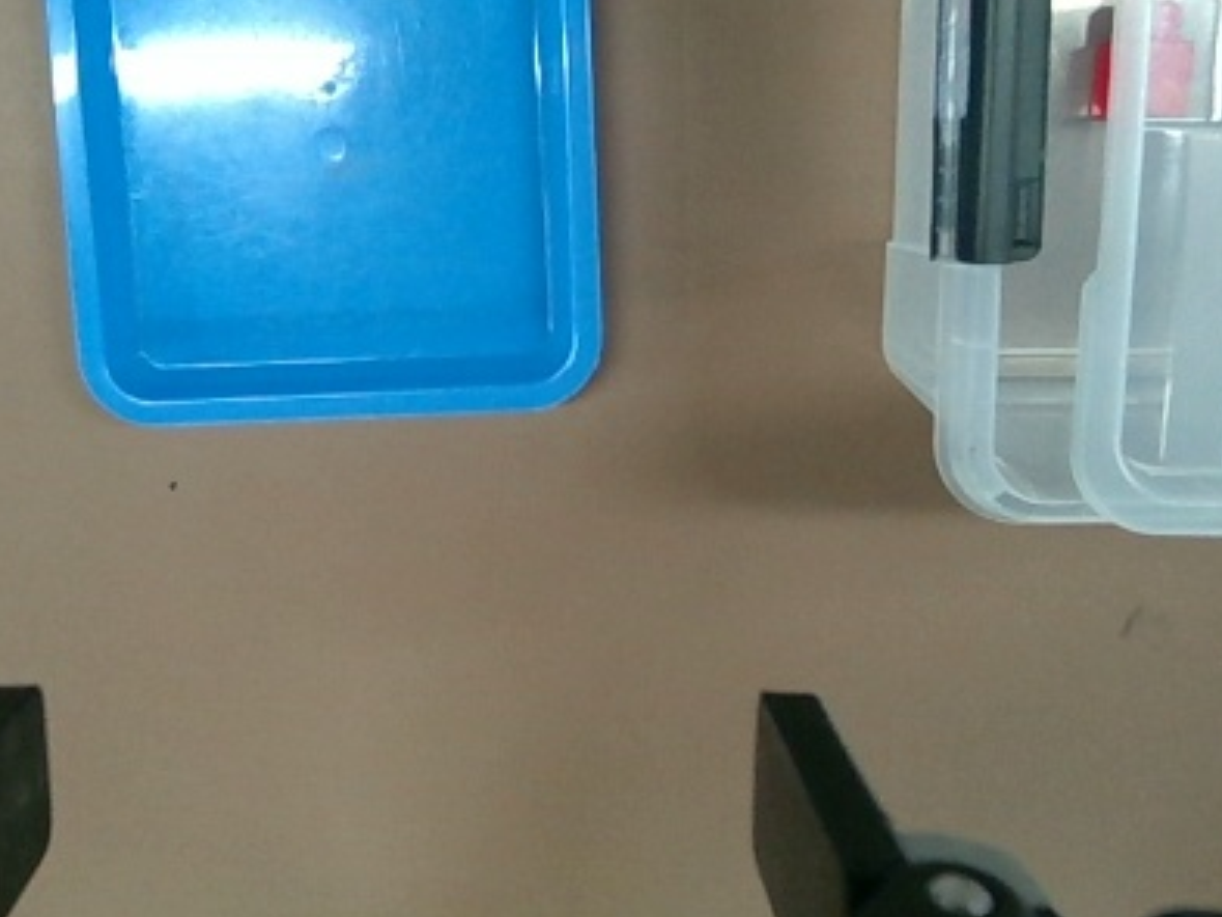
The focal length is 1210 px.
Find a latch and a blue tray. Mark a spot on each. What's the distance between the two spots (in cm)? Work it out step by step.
Latch: pixel (1009, 17), depth ≈ 44.1 cm
Blue tray: pixel (91, 82), depth ≈ 60.7 cm
Gap across the image ≈ 39.0 cm
Depth gap = 60.7 − 44.1 = 16.6 cm
Straight-line distance = √(gap across the image² + depth gap²) = √(39.0² + 16.6²) = 42.4 cm
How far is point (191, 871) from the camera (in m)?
0.68
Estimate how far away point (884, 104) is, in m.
0.61
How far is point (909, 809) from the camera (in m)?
0.67
